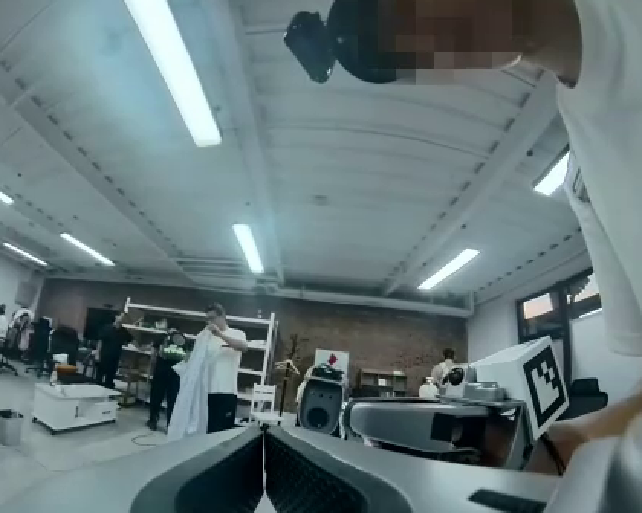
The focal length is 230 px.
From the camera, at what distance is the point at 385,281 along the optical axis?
4520mm

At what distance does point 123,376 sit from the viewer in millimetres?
2842

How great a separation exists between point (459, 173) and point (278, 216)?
2.004 m

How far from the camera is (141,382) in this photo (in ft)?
9.493

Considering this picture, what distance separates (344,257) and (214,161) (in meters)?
2.409

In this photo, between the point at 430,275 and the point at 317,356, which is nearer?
the point at 430,275

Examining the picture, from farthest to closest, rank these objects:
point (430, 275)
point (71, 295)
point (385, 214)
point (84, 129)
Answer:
point (71, 295) > point (430, 275) > point (385, 214) > point (84, 129)

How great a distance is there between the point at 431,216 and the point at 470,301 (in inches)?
105.20

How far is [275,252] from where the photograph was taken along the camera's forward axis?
3278mm

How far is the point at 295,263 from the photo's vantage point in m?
4.129

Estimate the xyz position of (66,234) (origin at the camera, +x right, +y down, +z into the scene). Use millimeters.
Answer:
(-3881, -631, 2374)

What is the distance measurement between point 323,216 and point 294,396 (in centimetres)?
309.4

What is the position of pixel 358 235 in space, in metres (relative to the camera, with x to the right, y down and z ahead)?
(0.506, -0.282, 3.265)

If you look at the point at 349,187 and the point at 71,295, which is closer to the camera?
the point at 349,187

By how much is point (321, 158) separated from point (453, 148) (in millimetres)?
1124

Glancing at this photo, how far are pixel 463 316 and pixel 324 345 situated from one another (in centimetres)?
308.9

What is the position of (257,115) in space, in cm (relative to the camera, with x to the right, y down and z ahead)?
(-42.4, -109.1, 166.3)

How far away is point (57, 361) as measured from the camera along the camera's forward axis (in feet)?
5.588

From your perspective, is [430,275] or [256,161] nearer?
[256,161]

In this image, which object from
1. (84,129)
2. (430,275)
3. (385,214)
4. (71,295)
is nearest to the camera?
(84,129)

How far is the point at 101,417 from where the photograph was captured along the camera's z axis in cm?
152.1

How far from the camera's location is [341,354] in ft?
12.721

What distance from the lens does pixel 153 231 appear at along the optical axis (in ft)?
10.139
